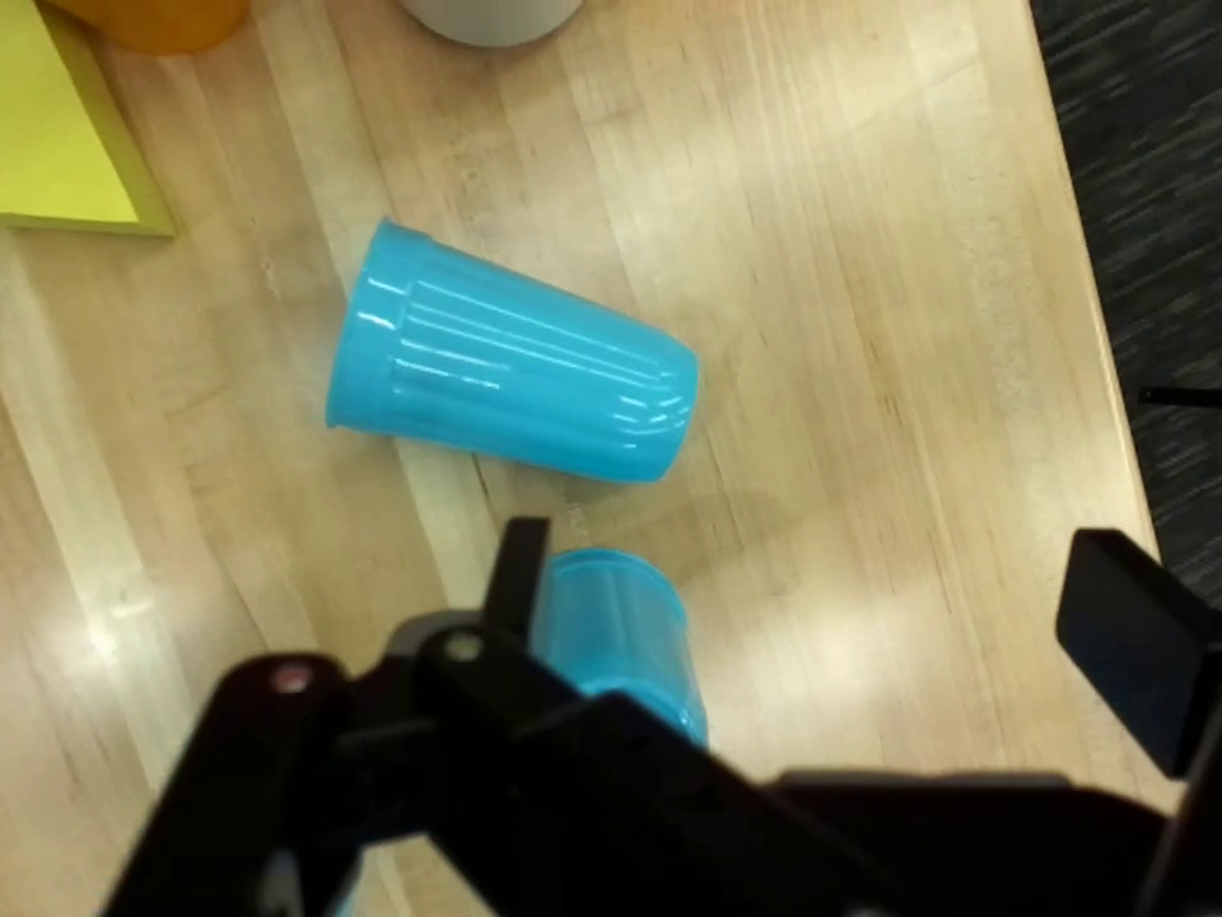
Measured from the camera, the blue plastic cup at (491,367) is 30 centimetres away.
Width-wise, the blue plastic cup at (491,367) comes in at 6 centimetres.
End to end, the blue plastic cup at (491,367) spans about 12 centimetres.
